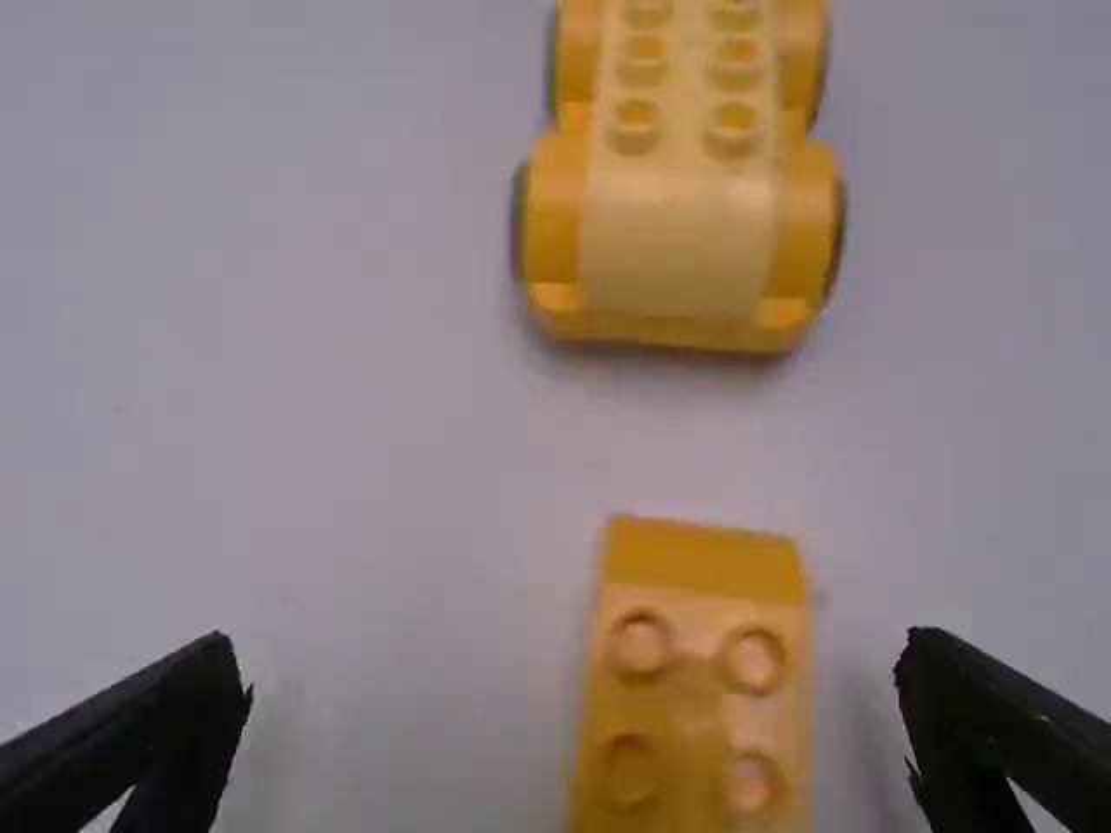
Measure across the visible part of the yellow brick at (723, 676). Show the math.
Real size ≈ 3.2 cm
Endpoints: (583, 673), (808, 678)
Size in pixels = √((808 − 583)² + (678 − 673)²) = 225 px
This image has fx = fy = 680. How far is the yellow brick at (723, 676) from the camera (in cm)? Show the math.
Distance = focal length × real size / size in pixels = 680 × 3.2 / 225 = 9.7 cm
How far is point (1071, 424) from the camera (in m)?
0.132
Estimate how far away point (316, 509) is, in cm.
13.3
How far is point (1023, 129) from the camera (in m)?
0.164
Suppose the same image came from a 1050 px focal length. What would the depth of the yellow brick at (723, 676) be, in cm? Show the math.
Distance = focal length × real size / size in pixels = 1050 × 3.2 / 225 = 14.9 cm
